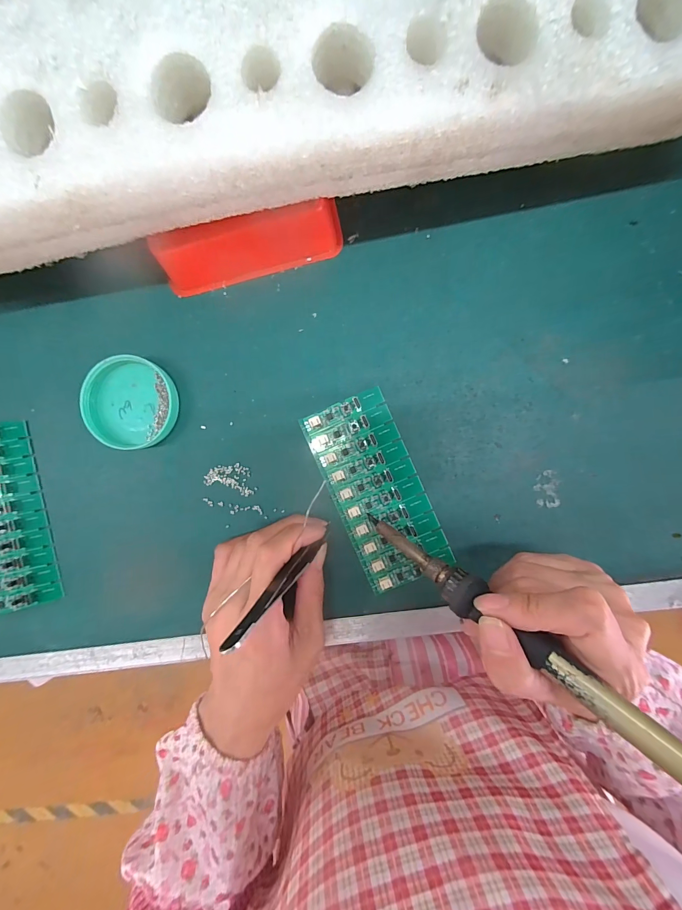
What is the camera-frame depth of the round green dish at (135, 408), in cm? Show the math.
Opposite edges: (79, 402), (179, 402)
Real size across the view ≈ 7.3 cm
Size in the image = 179 - 79 = 100 px
Focal length ≈ 340 px
Depth = focal length · real size / size in the image = 340 · 7.3 / 100 = 24.8 cm
